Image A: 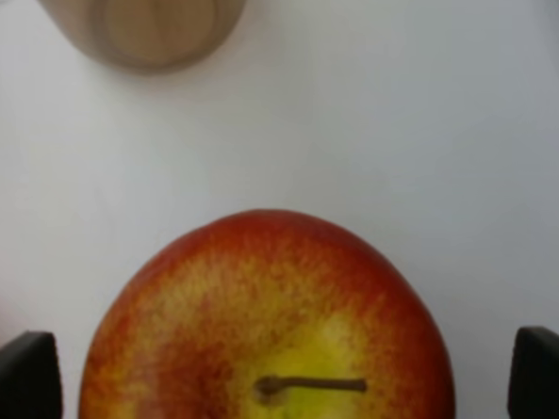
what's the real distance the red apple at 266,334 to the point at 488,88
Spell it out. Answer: One hundred twenty-four millimetres.
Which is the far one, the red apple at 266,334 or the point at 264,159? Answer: The point at 264,159.
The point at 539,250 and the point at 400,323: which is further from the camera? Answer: The point at 539,250.
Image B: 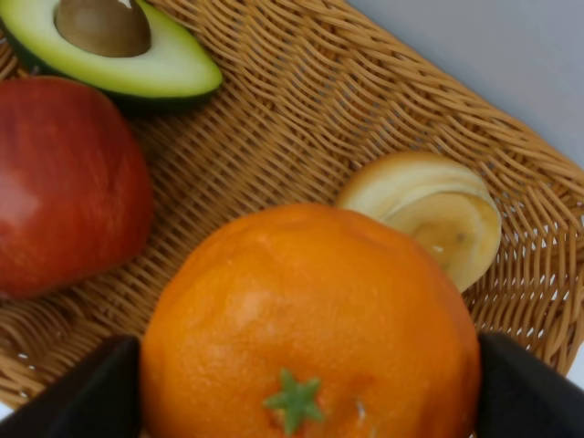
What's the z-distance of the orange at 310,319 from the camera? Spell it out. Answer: Ninety-one millimetres.
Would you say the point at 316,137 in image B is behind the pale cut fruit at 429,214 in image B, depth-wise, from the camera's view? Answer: Yes.
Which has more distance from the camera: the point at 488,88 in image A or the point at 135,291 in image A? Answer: The point at 488,88 in image A.
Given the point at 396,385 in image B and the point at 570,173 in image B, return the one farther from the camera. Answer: The point at 570,173 in image B.
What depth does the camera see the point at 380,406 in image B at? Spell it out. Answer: Ninety-one millimetres.
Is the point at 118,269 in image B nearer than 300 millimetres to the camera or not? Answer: Yes.
